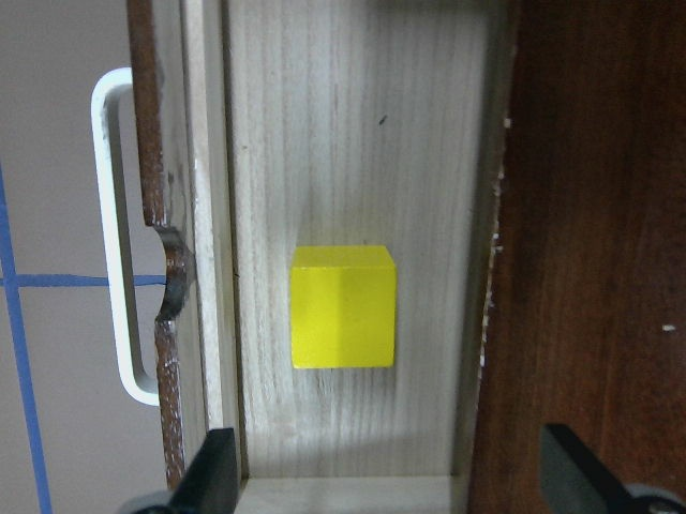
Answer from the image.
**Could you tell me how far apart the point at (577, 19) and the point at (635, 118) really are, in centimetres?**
They're about 4.1 cm apart.

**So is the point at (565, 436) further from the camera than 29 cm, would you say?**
nope

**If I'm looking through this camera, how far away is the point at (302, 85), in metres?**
Approximately 0.251 m.

